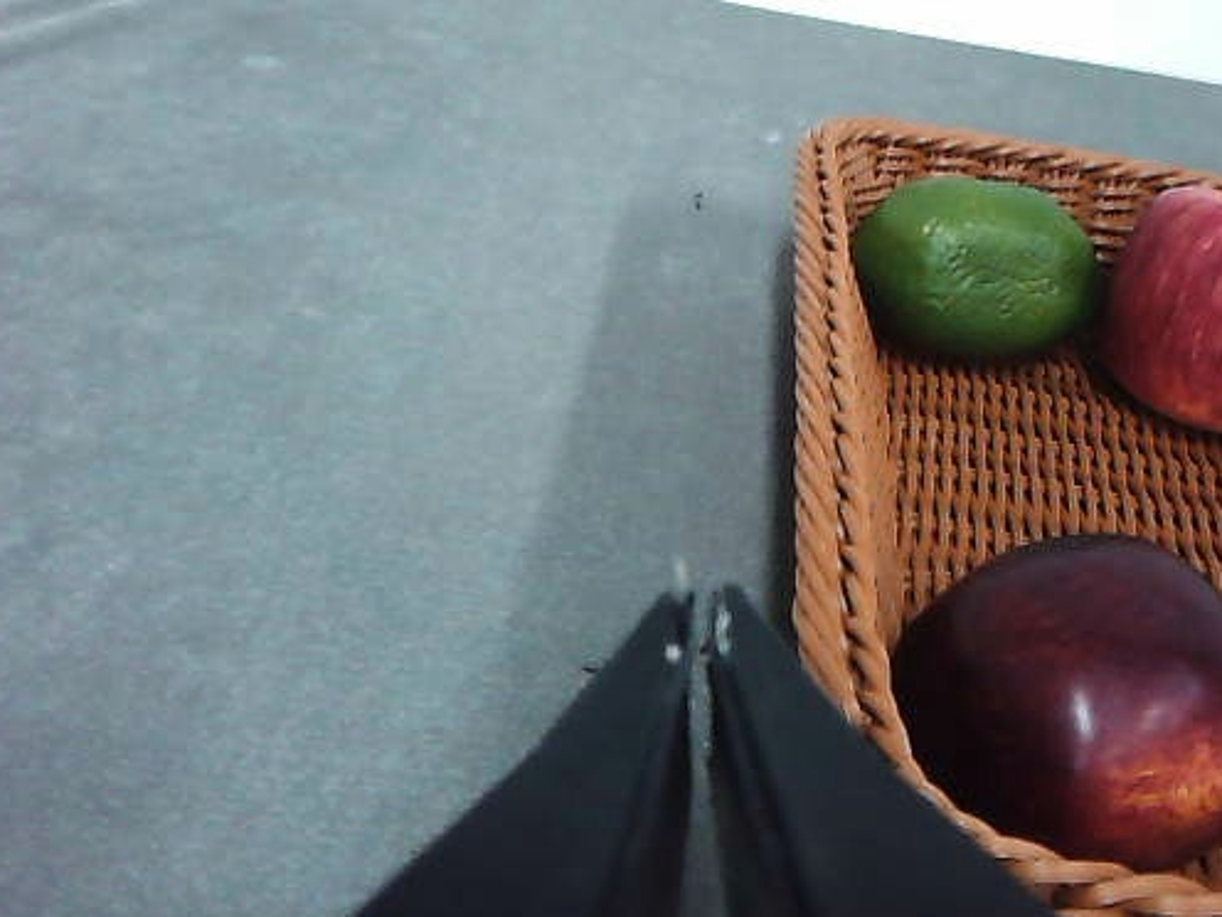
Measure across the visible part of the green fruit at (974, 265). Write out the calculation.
Actual size ≈ 5.6 cm
Endpoints: (974, 178), (974, 356)
Size in pixels = 356 - 178 = 178 px
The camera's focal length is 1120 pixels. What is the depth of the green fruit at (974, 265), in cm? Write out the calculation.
Distance = focal length · actual size / size in pixels = 1120 · 5.6 / 178 = 35.2 cm
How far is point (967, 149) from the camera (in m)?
0.397
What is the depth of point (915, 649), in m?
0.220
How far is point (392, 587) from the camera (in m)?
0.271
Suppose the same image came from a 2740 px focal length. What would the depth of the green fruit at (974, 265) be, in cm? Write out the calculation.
Distance = focal length · actual size / size in pixels = 2740 · 5.6 / 178 = 86.2 cm
